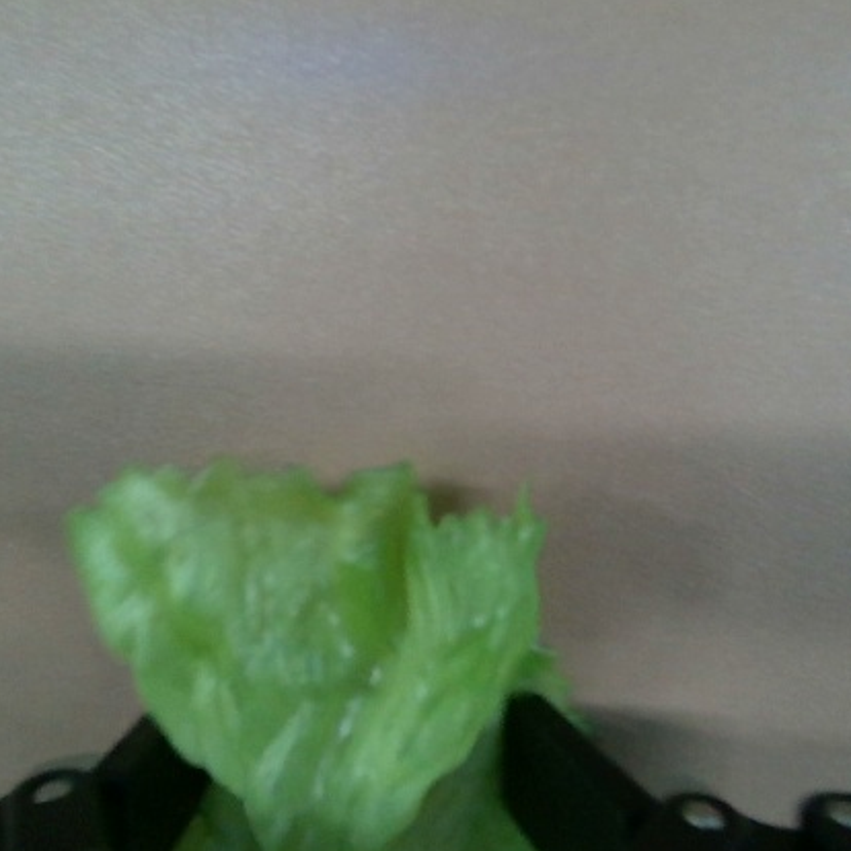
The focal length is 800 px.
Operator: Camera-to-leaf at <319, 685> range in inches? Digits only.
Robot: 4.2
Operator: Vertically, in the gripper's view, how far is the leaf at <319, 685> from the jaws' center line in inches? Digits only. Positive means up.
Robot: +1.2
